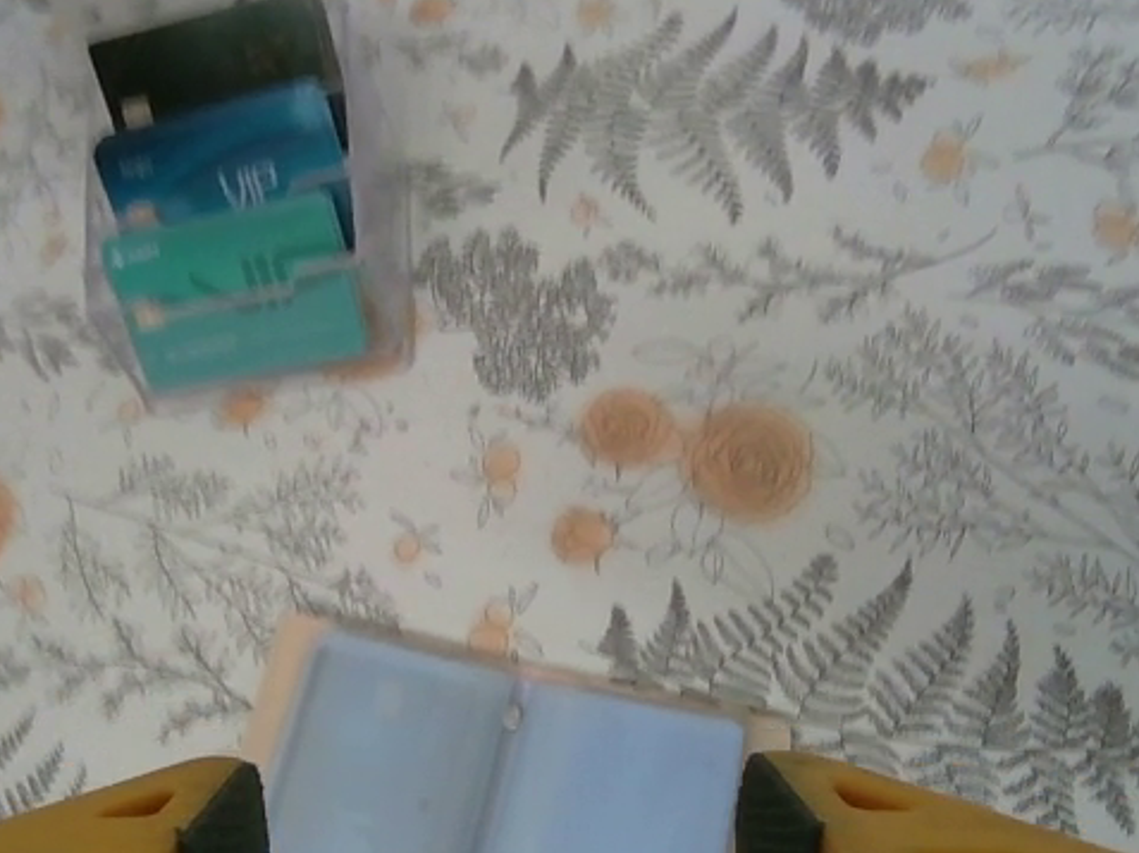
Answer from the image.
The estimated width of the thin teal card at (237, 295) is 5.8 cm.
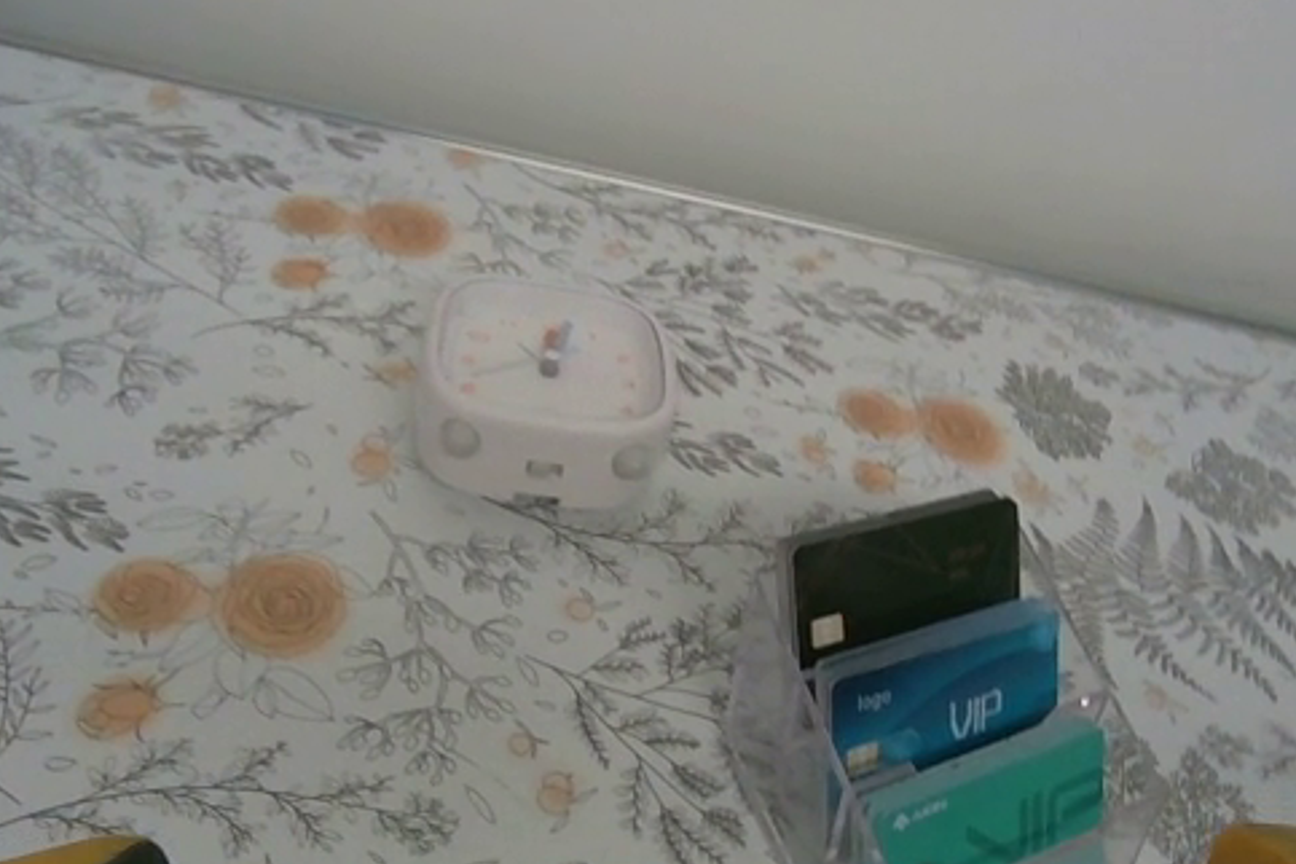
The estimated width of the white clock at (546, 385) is 8.7 cm.
